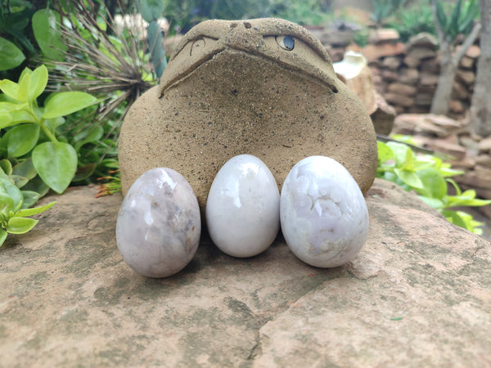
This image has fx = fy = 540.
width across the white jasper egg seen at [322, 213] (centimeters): 5.4
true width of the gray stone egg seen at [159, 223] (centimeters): 5.2
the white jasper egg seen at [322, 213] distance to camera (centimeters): 33.1
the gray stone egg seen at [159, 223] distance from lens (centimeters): 33.1
